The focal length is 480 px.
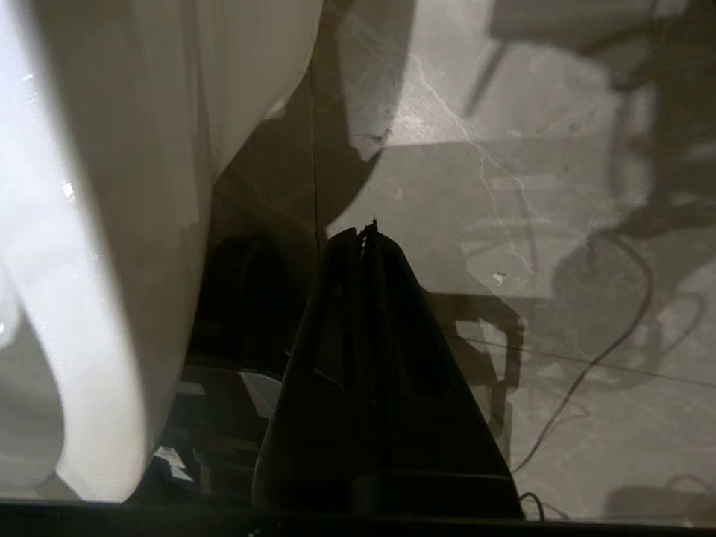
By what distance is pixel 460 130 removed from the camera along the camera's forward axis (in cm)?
55.7

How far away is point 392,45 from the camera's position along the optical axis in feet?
1.69

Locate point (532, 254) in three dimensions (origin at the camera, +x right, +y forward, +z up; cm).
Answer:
(21.8, 62.9, 1.8)

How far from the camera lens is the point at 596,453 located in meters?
0.80

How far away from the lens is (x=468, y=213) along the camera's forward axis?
614 mm

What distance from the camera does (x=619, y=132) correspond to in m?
0.52

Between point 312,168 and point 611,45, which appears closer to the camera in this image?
point 611,45

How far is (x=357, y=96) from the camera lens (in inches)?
21.88

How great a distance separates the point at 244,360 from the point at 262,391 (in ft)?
0.12

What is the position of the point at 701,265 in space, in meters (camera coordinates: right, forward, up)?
(0.396, 0.591, 0.003)

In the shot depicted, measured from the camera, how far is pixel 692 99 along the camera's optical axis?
0.49m

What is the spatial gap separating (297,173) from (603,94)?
0.35 metres

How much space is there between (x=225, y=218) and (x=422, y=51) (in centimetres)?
35.3

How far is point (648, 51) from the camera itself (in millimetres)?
471

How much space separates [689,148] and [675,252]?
5.13 inches

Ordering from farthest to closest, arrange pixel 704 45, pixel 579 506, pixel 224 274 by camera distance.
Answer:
pixel 579 506 → pixel 224 274 → pixel 704 45

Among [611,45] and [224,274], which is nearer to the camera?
[611,45]

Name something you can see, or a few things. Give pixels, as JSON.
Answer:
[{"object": "cable", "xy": [589, 367]}]
